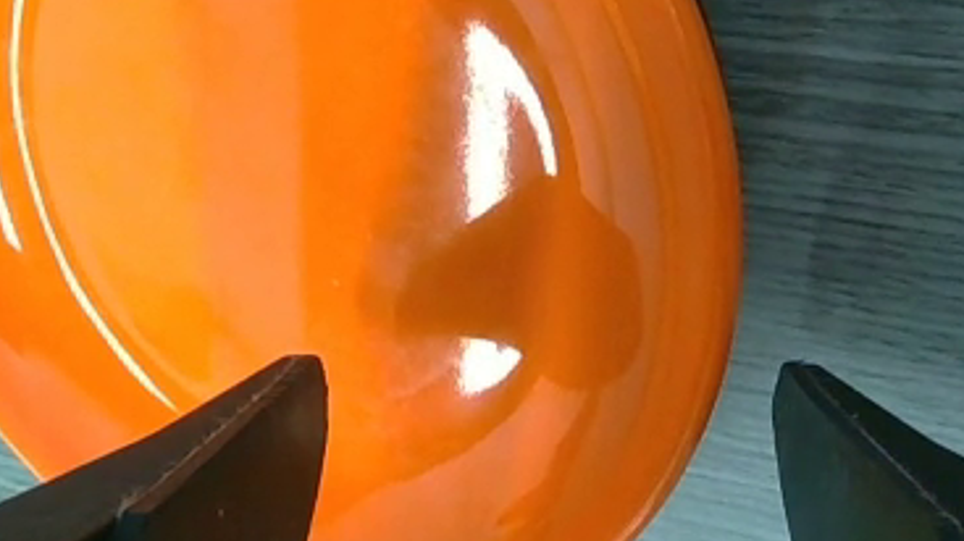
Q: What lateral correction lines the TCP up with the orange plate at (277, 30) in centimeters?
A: Close to 4.0 cm left.
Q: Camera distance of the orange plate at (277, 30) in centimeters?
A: I'd estimate 15.4 cm.
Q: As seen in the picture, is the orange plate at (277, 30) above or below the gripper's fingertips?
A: The orange plate at (277, 30) appears above the gripper's fingertips in the picture.
